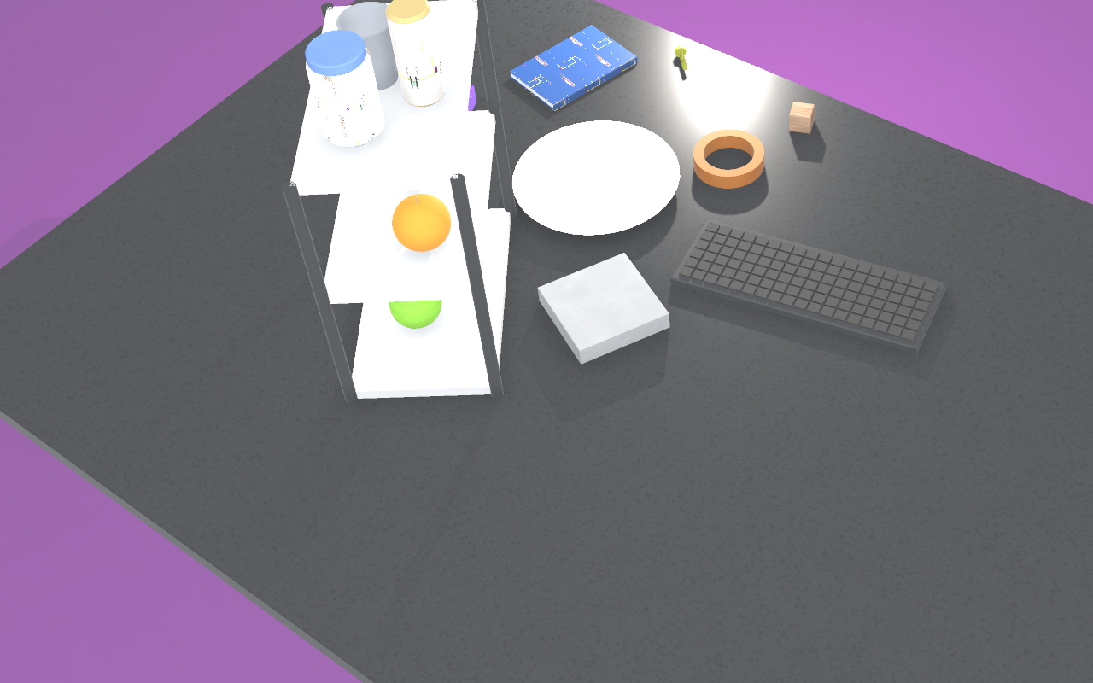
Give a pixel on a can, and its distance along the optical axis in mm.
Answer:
(416, 51), 1905 mm

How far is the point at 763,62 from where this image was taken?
3.558 metres

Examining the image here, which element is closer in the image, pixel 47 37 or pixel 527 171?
pixel 527 171

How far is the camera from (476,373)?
218.1 centimetres

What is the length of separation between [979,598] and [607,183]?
0.865 metres

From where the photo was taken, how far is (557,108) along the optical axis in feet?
8.374

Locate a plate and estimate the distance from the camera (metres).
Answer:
(596, 178), 2.433 metres

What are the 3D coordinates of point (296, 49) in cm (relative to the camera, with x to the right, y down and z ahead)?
(-42.3, -49.4, 272.3)

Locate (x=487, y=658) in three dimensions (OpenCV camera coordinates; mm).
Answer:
(-70, 375, 1902)

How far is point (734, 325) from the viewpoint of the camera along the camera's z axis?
221.4 centimetres

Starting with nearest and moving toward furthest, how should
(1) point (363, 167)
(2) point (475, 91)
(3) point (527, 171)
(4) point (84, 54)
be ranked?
(1) point (363, 167), (3) point (527, 171), (2) point (475, 91), (4) point (84, 54)

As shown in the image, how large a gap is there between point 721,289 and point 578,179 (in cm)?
32.5

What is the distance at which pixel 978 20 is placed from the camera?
11.754 ft

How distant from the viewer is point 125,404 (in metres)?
2.225

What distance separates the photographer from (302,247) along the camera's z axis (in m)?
1.963

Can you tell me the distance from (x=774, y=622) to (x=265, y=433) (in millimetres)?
731

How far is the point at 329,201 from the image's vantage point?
2.461 m

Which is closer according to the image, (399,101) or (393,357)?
(399,101)

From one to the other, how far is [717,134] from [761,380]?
0.473 meters
